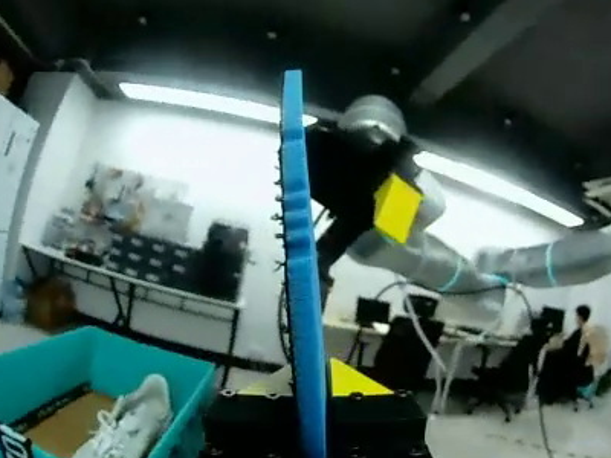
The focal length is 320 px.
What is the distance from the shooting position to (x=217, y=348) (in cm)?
293.3

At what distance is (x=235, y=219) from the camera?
120.81 inches

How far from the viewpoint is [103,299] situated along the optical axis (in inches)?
110.91

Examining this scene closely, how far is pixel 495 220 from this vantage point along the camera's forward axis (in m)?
3.485

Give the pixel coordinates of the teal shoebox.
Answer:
(16, 452)

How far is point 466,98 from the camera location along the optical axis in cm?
294.3

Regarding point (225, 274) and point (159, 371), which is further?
point (225, 274)

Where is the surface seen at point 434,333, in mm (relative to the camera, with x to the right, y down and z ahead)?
(905, 737, 2062)

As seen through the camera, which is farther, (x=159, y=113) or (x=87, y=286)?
(x=159, y=113)

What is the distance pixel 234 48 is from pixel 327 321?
283.5 centimetres

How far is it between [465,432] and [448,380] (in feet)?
2.035

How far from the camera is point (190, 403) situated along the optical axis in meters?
0.380

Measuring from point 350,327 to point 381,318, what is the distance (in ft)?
1.557

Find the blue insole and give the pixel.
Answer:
[295,277]

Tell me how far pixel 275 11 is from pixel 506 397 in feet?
15.099

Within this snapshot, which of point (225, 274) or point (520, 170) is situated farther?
point (520, 170)

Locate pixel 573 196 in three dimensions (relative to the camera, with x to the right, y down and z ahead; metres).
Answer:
(3.754, -0.507, 3.376)

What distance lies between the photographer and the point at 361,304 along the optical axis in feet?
9.601

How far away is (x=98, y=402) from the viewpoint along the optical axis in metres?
0.490
